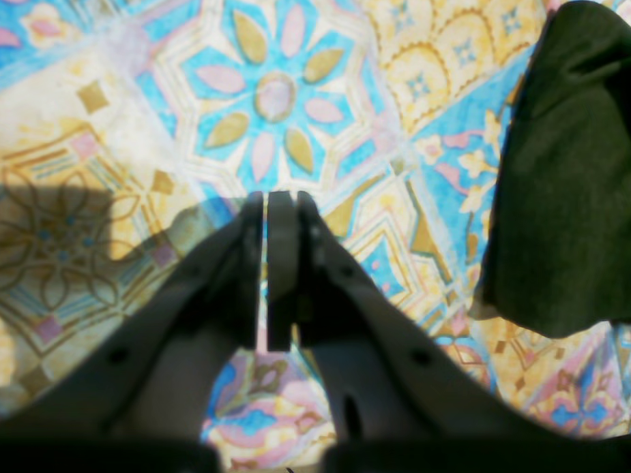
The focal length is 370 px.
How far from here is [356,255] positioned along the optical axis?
16.4 centimetres

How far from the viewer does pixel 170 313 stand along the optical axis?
0.070m

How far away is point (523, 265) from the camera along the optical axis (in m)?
0.194

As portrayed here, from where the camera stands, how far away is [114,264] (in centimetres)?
12.1

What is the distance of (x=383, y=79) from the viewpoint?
15.5cm

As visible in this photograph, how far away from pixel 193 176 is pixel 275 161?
0.032 m

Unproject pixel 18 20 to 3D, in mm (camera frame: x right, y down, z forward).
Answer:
(-86, -63, 99)

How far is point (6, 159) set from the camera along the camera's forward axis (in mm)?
103

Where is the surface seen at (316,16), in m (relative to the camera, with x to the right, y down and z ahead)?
(0.000, -0.081, 0.137)

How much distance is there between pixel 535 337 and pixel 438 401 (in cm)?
20.5

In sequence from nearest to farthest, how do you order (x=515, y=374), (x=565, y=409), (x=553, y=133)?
(x=553, y=133) < (x=515, y=374) < (x=565, y=409)

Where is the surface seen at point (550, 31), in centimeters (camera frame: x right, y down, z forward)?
(11.1, -9.7, 18.7)

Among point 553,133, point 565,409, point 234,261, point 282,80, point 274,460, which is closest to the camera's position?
point 234,261

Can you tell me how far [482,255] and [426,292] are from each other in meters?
0.038

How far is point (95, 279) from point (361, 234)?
0.347ft

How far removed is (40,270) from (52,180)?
0.097 ft

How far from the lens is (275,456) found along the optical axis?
16.4 cm

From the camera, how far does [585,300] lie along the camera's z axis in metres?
0.197

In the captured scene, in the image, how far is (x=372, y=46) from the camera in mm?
150

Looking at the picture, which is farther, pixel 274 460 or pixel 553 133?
pixel 553 133

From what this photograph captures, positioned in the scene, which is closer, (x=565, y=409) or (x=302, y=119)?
(x=302, y=119)

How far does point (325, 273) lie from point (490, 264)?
14.5 cm

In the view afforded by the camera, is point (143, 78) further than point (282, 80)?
No
